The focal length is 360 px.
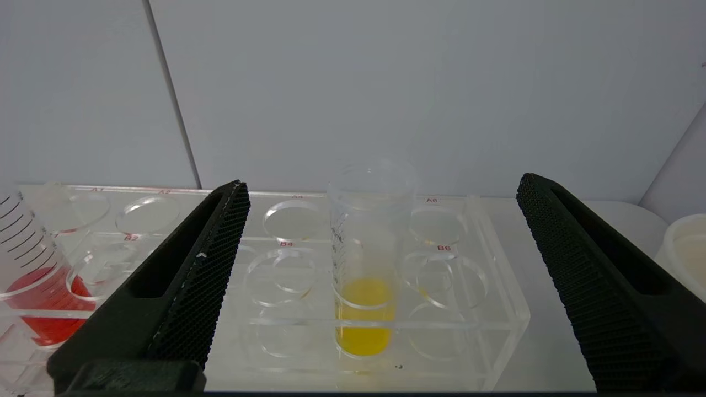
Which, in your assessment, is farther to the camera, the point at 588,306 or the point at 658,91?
the point at 658,91

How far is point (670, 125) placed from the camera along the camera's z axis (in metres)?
0.281

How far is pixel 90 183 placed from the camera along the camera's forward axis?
0.322 meters

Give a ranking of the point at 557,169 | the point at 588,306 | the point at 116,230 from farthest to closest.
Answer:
the point at 557,169 > the point at 116,230 > the point at 588,306

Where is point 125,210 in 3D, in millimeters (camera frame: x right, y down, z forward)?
(-127, 4, 196)

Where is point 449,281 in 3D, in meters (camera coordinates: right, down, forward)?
(0.046, 0.038, 0.175)

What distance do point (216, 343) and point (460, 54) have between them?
239 millimetres

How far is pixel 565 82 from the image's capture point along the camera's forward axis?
26.0cm

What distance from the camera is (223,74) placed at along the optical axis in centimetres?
25.7

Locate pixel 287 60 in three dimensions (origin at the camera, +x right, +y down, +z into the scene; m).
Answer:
(-0.048, -0.099, 0.250)

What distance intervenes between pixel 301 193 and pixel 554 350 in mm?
220

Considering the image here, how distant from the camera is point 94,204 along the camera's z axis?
0.641ft

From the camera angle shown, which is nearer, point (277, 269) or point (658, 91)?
point (277, 269)

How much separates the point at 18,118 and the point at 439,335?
0.350 metres

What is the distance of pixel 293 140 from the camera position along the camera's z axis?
28.9 centimetres

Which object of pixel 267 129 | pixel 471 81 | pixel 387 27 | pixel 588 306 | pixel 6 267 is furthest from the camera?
pixel 267 129

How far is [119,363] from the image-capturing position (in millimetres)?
61

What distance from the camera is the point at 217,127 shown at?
282mm

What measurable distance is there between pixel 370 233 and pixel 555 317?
14.2 centimetres

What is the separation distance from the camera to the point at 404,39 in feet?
0.793

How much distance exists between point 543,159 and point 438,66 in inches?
4.90

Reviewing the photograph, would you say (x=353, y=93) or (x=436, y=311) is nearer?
(x=436, y=311)

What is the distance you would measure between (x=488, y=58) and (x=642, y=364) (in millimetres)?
226
